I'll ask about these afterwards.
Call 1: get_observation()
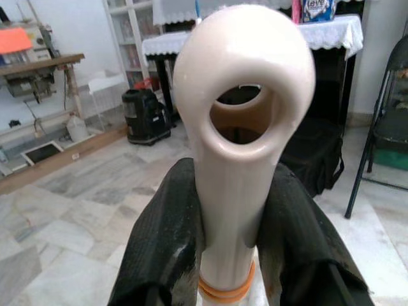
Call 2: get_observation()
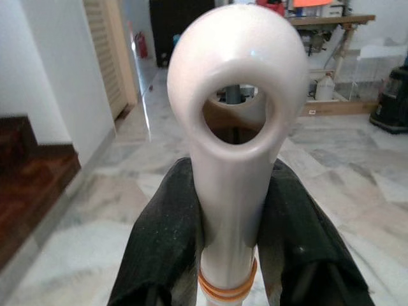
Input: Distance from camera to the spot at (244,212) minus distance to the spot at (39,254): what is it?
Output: Depth difference is -87.4 centimetres.
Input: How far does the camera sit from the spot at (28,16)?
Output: Looks like 95.8 centimetres.
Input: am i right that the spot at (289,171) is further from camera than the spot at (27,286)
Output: Nope
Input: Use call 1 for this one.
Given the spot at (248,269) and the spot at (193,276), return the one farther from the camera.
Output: The spot at (248,269), I'd say.
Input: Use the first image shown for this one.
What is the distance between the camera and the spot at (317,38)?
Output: It's roughly 115.9 centimetres from the lens.
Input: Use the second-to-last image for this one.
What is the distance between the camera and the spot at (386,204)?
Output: Close to 106.9 centimetres.
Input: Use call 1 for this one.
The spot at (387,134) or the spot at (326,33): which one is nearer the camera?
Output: The spot at (387,134) sits closer.
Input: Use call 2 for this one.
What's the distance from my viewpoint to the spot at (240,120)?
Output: It's 6.7 centimetres away.
